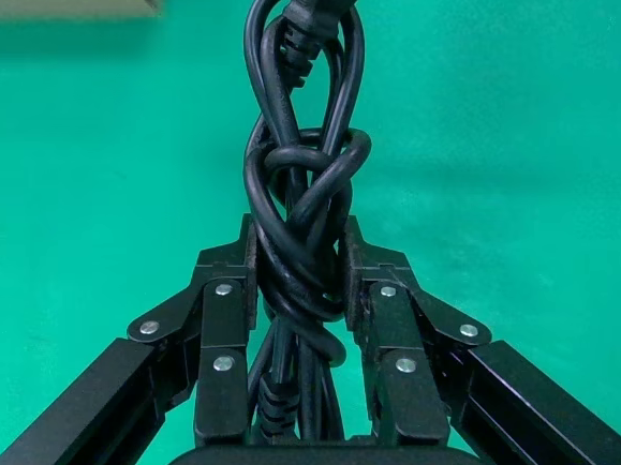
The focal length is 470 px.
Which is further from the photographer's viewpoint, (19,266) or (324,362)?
(19,266)

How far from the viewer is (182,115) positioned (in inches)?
10.01

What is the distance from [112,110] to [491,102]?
0.206 meters

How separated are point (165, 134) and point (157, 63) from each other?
1.56 inches

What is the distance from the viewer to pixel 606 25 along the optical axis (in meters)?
0.244

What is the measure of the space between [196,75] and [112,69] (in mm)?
49

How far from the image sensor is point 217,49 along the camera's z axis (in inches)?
9.90

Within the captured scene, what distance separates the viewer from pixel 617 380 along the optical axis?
249 millimetres

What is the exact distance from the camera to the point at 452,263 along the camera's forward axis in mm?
251

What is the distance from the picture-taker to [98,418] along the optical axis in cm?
8.4

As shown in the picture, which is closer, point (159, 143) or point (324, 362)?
point (324, 362)

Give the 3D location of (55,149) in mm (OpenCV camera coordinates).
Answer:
(-147, -48, 257)

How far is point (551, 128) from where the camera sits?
247 millimetres

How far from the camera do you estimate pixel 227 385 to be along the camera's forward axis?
90mm

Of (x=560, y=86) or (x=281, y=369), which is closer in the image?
(x=281, y=369)

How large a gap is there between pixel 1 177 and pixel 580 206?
31.9 centimetres

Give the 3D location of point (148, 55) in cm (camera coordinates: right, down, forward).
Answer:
(-9.0, -9.9, 25.2)

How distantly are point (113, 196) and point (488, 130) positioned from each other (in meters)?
0.207

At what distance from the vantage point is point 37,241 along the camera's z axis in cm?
26.0

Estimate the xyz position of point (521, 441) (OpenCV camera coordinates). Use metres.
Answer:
(0.042, 0.042, 0.097)

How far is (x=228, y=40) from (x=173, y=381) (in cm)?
20.0
